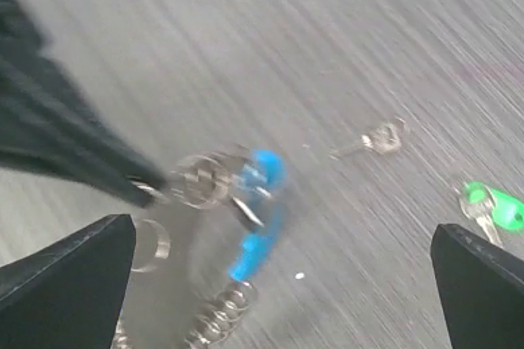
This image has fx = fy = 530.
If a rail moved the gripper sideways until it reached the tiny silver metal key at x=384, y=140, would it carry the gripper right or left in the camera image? right
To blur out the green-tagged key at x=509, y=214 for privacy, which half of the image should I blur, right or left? right
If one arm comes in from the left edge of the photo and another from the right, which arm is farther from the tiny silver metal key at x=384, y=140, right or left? left
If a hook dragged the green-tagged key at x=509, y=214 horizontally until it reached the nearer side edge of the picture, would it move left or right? right
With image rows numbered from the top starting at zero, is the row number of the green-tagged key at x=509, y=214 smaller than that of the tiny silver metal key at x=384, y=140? no
